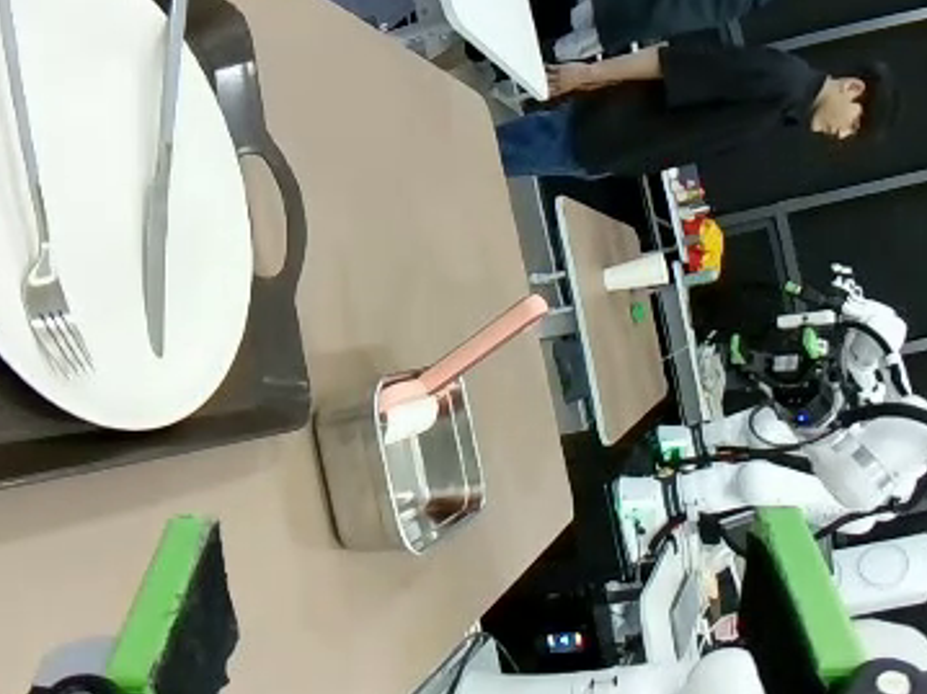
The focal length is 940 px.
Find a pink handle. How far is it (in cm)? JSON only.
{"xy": [533, 305], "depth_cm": 67.0}
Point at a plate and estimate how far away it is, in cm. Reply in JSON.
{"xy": [91, 29], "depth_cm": 46.2}
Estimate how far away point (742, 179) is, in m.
3.794
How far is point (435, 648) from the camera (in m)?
0.732
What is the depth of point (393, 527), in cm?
60.5
